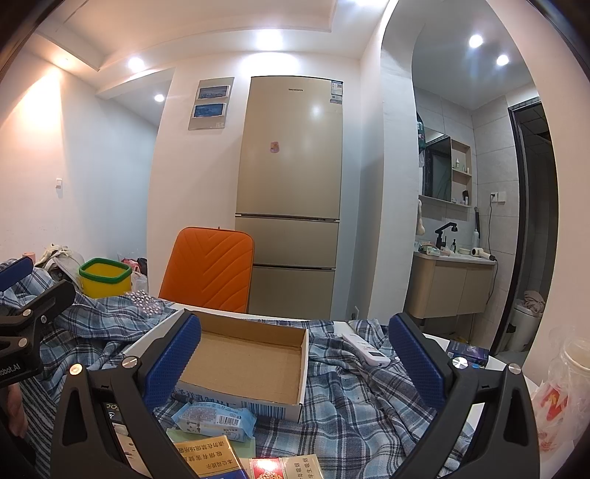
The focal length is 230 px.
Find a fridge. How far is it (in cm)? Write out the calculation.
Pixel: (287, 206)
Edge pixels: (237, 193), (340, 200)
Apparent size = sqrt((340 - 237)**2 + (200 - 193)**2) = 103 px
Real size ~ 51.3 cm
Distance = focal length * real size / apparent size = 230 * 51.3 / 103 = 114.6 cm
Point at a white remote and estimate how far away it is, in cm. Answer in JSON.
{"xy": [373, 358], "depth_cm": 29.6}
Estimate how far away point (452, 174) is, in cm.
152.4
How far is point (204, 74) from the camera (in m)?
1.43
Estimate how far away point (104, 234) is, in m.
2.21
